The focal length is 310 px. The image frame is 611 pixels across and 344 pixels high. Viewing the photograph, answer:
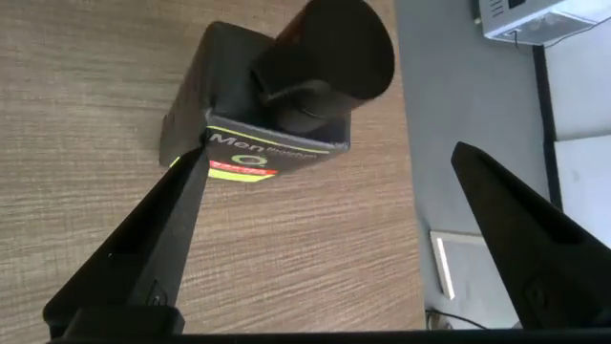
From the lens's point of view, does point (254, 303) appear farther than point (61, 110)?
Yes

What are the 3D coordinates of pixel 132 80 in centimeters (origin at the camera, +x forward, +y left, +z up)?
(18.3, 10.3, 5.3)

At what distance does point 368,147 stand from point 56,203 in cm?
23.0

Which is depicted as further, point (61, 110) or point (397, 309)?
point (397, 309)

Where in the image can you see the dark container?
[277, 96]

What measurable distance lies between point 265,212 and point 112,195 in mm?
97

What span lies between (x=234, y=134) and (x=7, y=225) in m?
0.136

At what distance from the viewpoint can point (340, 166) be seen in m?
0.266

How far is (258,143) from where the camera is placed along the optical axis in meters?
0.111

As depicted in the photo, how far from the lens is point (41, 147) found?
6.22 inches

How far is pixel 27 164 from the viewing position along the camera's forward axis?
155 mm

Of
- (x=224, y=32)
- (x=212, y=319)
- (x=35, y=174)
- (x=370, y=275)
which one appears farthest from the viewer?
(x=370, y=275)

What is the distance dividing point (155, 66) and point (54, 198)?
9.3 centimetres

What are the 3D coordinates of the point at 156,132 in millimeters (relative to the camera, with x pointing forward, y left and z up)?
(188, 92, 23)

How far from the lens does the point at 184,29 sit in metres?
0.201

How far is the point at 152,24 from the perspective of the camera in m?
0.191

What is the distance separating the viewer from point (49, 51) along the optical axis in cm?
16.2

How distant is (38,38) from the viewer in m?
0.160
